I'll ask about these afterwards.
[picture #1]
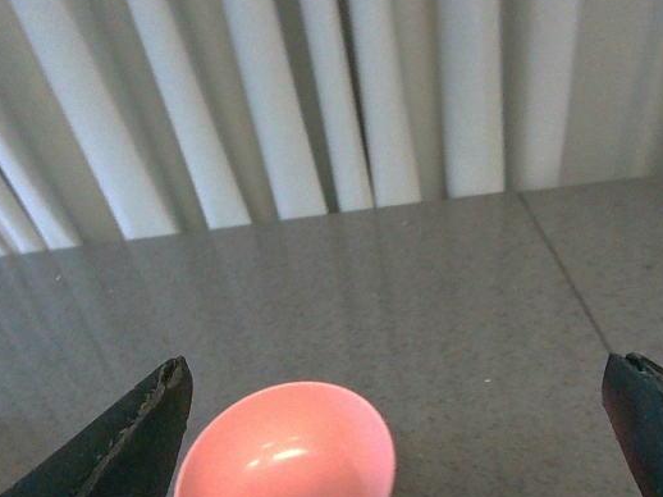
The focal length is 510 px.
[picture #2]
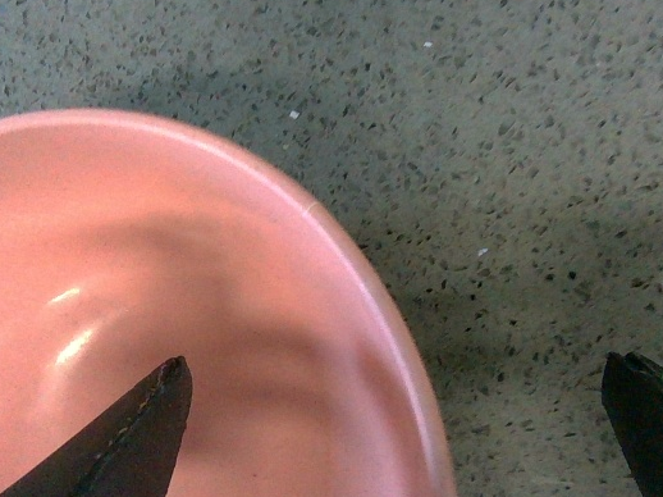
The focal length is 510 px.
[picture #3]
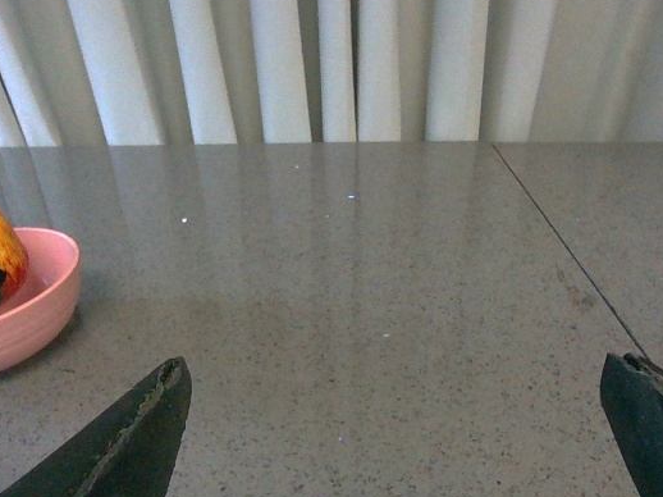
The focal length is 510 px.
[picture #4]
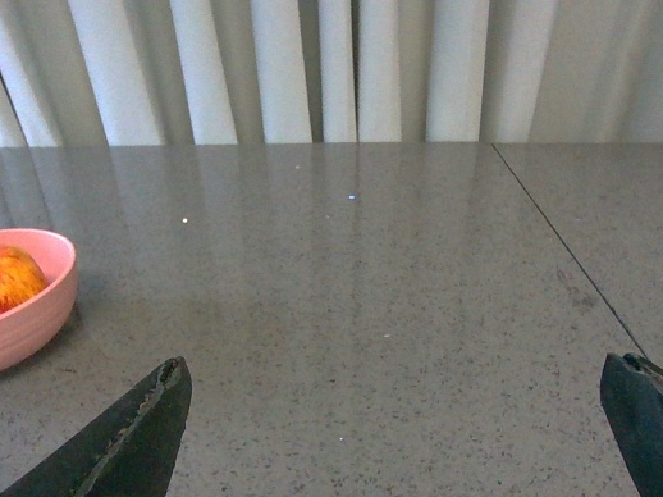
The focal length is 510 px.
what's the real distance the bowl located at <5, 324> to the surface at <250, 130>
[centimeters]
It's about 49.0 centimeters.

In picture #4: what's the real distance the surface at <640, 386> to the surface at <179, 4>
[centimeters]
They're about 67.9 centimeters apart.

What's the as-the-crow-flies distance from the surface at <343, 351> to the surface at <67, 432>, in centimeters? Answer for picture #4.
It comes to 16.7 centimeters.

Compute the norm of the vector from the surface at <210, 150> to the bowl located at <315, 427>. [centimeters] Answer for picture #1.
Around 39.7 centimeters.

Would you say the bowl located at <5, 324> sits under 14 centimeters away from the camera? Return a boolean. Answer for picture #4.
False

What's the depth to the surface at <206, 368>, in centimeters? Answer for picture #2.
12.7 centimeters.

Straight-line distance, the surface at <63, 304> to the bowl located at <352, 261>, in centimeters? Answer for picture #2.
Best guess: 8.9 centimeters.

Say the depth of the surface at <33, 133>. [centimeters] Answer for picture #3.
The camera is 71.6 centimeters from the surface at <33, 133>.

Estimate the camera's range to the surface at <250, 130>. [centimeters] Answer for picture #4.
Approximately 72.3 centimeters.

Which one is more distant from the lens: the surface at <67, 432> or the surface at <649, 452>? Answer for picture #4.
The surface at <67, 432> is further.

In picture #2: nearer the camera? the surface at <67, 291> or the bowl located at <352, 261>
I'd say the bowl located at <352, 261>.

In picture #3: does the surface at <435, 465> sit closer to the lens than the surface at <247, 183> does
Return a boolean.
True

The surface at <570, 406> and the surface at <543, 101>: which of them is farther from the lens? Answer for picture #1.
The surface at <543, 101> is farther.

